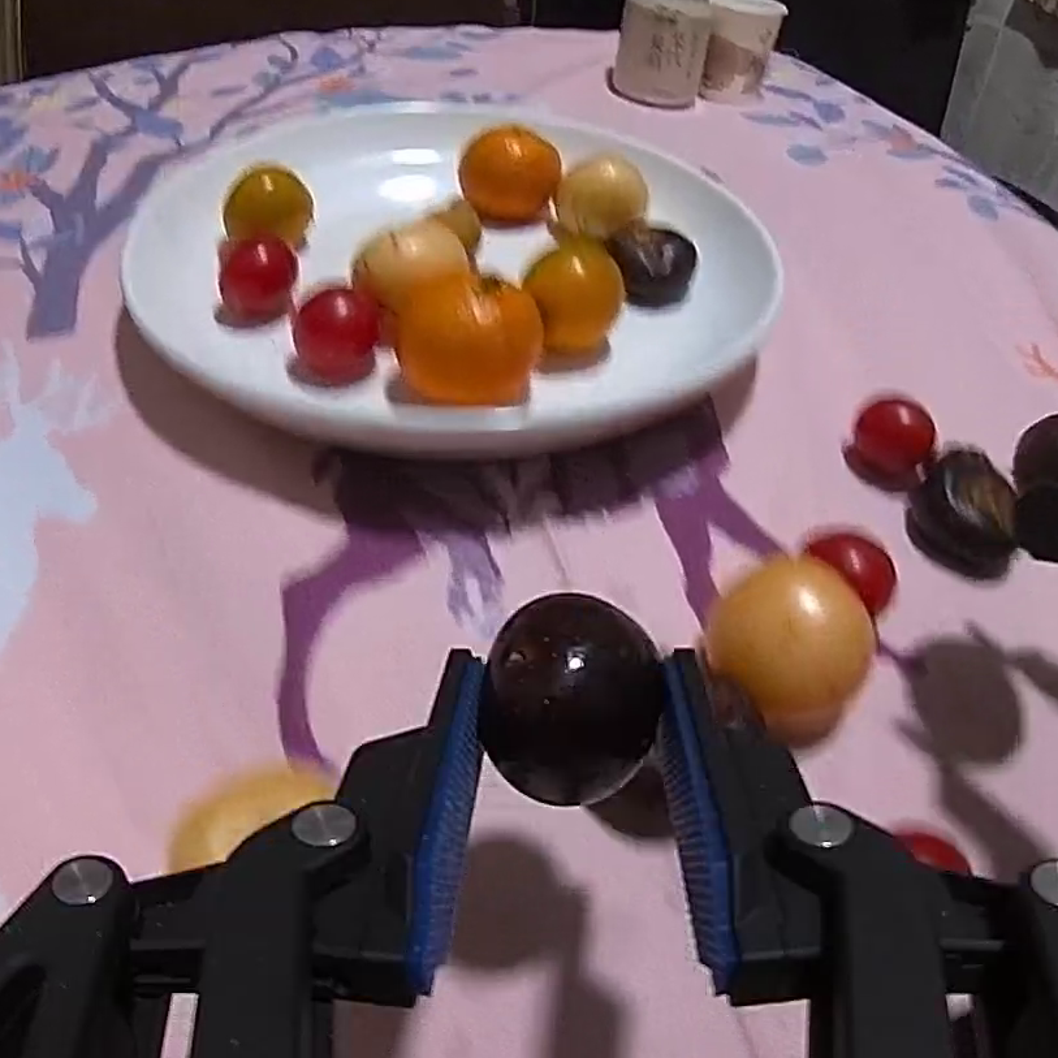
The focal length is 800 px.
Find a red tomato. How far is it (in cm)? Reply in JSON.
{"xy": [337, 323], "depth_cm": 24.5}
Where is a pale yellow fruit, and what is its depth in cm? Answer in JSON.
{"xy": [786, 634], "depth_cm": 18.6}
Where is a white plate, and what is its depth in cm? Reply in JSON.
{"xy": [374, 171], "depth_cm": 36.6}
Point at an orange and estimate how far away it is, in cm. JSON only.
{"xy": [512, 171], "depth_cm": 33.4}
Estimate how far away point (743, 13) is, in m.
0.52
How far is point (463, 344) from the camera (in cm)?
23.4
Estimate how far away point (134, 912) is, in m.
0.06
